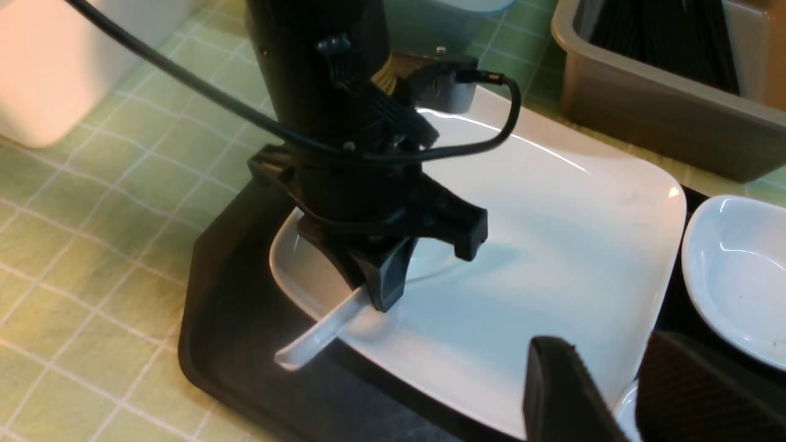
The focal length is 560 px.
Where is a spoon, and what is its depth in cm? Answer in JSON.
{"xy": [316, 341], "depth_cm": 32.8}
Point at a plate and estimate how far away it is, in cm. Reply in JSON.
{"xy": [552, 257], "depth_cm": 40.0}
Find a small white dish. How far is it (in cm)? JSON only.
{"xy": [731, 264], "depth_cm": 40.6}
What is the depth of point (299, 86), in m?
0.222
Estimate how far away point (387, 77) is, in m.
0.242
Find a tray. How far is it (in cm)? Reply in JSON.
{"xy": [233, 319], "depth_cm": 36.0}
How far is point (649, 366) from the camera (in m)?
0.105
